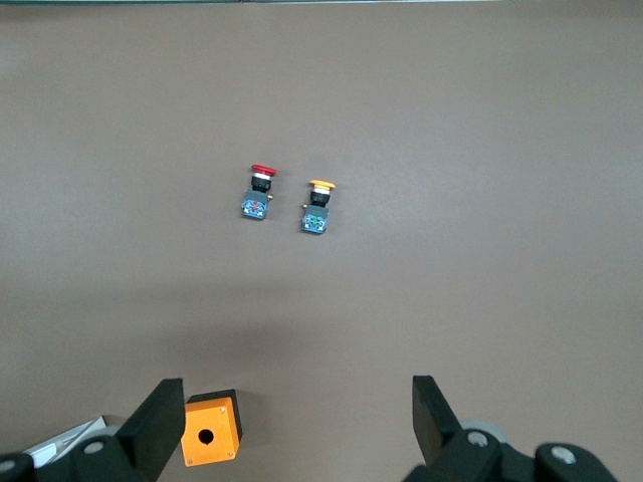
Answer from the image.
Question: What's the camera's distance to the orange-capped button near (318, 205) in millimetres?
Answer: 583mm

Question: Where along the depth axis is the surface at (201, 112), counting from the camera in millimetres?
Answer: 593mm

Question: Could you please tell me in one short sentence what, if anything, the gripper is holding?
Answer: The gripper is not holding anything.

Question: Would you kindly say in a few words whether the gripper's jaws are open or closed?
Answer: They are open.

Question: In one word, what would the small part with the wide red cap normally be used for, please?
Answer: Stopping

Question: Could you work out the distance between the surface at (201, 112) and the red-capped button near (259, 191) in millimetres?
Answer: 154mm

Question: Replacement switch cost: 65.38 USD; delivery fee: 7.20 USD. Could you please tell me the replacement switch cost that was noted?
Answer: 65.38 USD

